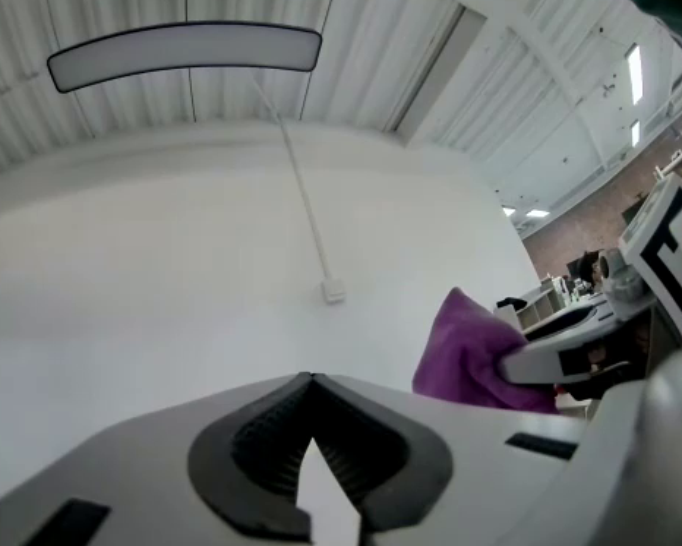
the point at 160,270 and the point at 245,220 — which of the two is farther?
the point at 245,220

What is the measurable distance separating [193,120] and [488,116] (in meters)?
2.54

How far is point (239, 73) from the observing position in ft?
2.98

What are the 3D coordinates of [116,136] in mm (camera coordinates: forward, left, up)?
(809, 1380, 871)

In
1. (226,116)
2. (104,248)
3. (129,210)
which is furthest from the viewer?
(226,116)

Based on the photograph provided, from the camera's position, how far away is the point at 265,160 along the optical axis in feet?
3.56

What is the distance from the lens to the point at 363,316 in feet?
2.96

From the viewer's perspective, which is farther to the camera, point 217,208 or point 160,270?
point 217,208

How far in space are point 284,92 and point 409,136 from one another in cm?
102.8

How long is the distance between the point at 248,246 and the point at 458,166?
80.13 inches

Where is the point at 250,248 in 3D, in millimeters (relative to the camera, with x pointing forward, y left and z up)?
(851, 369, 103)

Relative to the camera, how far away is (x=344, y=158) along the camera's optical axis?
131.0cm

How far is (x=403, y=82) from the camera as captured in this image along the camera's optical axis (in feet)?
4.22

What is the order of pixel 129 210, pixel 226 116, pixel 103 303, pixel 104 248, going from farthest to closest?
pixel 226 116, pixel 129 210, pixel 104 248, pixel 103 303

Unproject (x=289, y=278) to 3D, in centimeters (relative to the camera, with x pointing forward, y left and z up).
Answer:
(85.4, 20.5, -2.4)

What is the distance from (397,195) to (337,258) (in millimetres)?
652

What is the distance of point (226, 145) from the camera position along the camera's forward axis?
1042mm

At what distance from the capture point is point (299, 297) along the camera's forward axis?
838mm

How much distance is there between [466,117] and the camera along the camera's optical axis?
1690 mm

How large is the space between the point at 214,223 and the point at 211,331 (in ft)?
1.53

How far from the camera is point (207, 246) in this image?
785mm

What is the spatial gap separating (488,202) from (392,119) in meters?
1.09

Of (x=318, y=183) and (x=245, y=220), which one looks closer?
(x=245, y=220)
